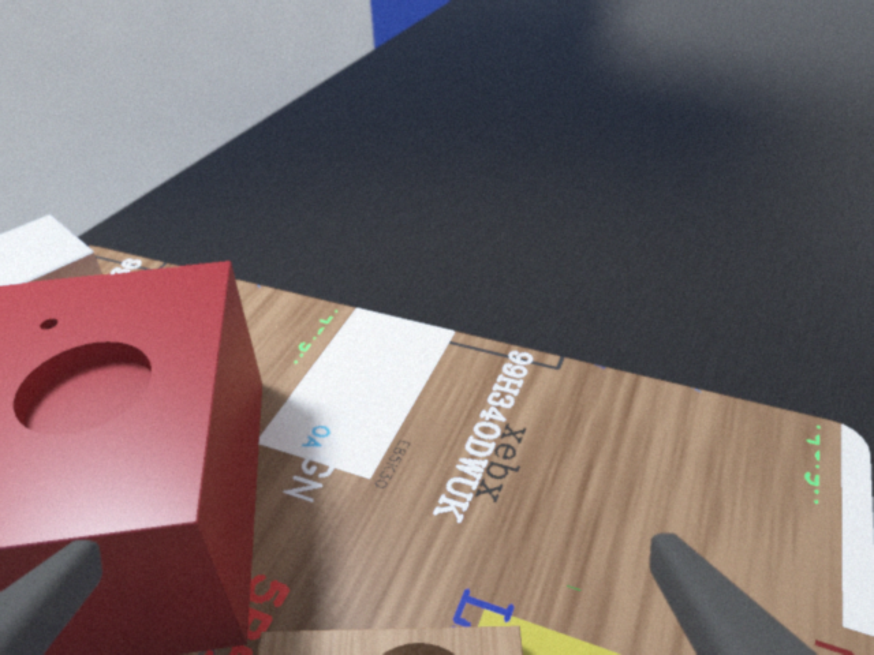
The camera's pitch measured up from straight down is 49°.
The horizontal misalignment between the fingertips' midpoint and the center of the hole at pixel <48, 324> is 8in.
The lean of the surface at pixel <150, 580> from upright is 0°.
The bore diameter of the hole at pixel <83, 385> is 2in.
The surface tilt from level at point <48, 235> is 0°.
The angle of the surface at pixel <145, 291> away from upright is 90°.
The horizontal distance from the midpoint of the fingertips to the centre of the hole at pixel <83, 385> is 6in.
